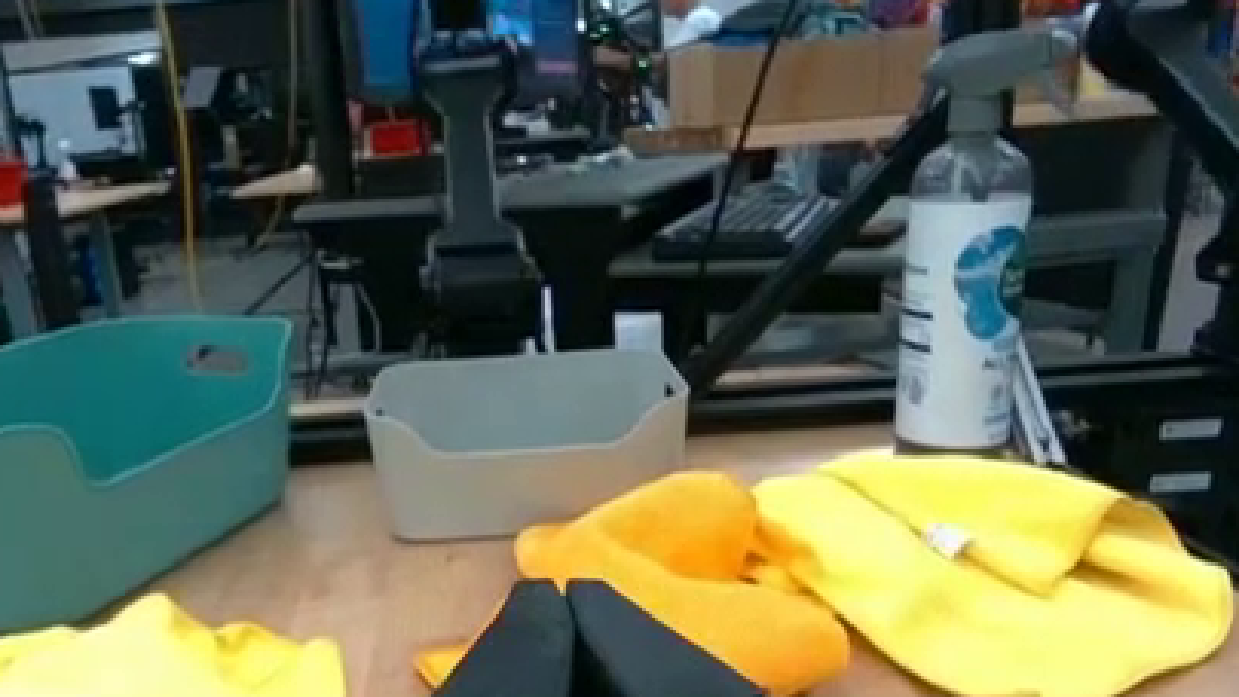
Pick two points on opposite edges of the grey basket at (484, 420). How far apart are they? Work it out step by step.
Actual span ≈ 18.3 cm
Opposite edges: (376, 454), (684, 434)
Span in pixels = √((684 − 376)² + (454 − 434)²) = 309 px
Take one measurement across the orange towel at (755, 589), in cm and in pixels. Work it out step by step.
Actual span ≈ 12.2 cm
Opposite edges: (594, 510), (846, 634)
Span in pixels = √((846 − 594)² + (634 − 510)²) = 281 px
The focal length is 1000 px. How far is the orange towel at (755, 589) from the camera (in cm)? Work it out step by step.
Distance from the camera = focal length × actual span / span in pixels = 1000 × 12.2 / 281 = 43.4 cm
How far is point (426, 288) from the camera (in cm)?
73.2
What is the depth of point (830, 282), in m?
1.057
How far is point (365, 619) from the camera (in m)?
0.518
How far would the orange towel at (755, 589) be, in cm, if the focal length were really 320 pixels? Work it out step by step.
Distance from the camera = focal length × actual span / span in pixels = 320 × 12.2 / 281 = 13.9 cm
